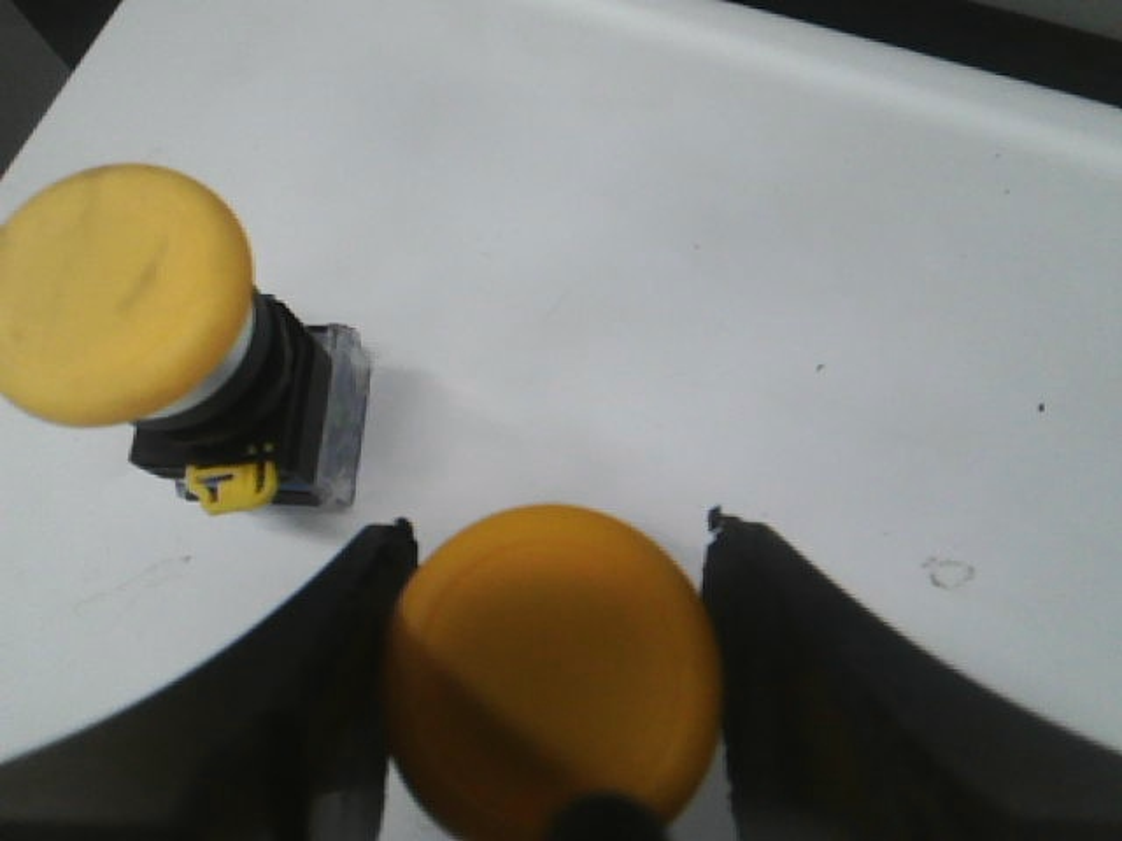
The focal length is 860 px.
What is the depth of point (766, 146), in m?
0.202
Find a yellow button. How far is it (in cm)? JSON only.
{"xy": [127, 270], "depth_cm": 11.5}
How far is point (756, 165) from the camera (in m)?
0.201
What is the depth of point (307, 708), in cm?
7.8
